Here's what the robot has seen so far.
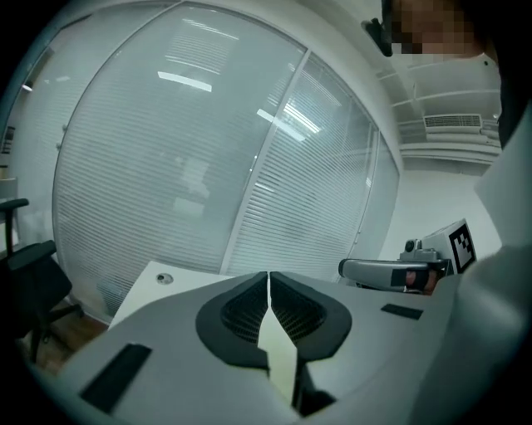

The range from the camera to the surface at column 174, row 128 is 376 millimetres.
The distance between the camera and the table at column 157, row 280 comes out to 331 millimetres.
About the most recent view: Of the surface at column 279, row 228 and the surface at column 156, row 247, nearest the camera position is the surface at column 156, row 247.
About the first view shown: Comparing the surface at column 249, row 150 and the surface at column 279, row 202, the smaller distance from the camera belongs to the surface at column 249, row 150.
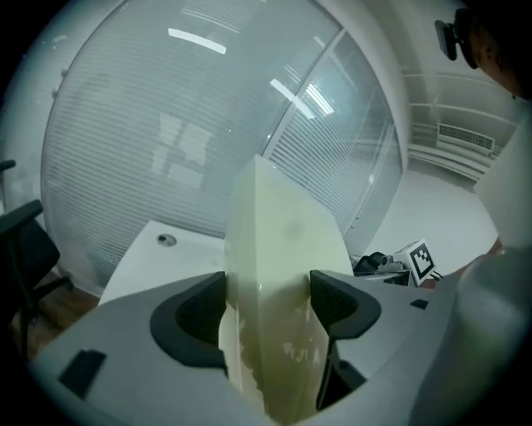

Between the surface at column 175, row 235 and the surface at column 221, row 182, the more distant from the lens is the surface at column 221, row 182.
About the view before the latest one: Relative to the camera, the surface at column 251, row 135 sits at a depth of 512 millimetres.
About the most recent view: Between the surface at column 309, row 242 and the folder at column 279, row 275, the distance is 46 millimetres.
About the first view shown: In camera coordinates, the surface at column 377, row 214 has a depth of 1166 millimetres.
